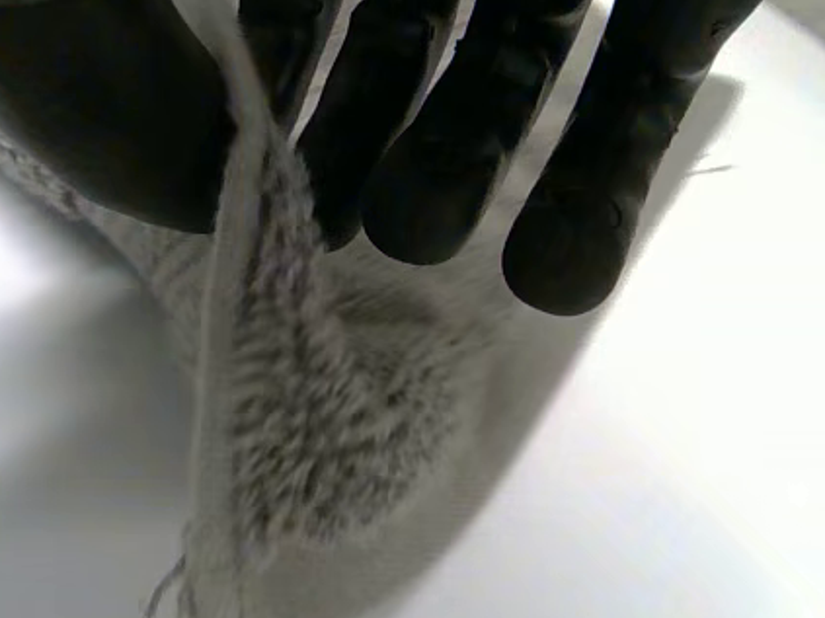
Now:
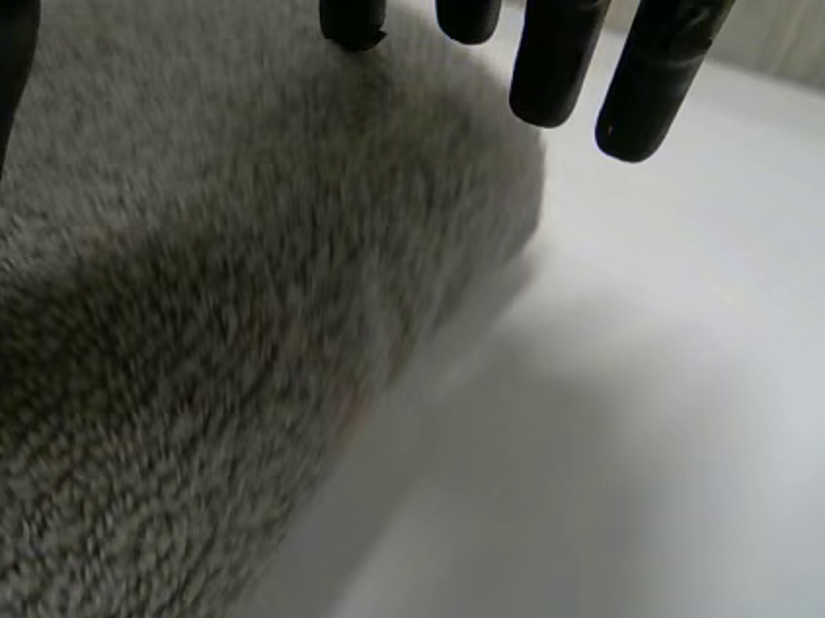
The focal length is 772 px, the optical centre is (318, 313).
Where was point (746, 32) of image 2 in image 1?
out of view
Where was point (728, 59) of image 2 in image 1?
out of view
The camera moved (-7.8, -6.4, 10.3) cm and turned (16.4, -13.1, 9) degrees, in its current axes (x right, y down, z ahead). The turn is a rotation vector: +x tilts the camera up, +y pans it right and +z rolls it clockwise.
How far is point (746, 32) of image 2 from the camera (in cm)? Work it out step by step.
Same point in image 1: out of view, so can't triangulate
Estimated depth ≈ 59.6 cm
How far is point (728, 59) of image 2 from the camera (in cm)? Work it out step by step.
Same point in image 1: out of view, so can't triangulate
Estimated depth ≈ 60.9 cm
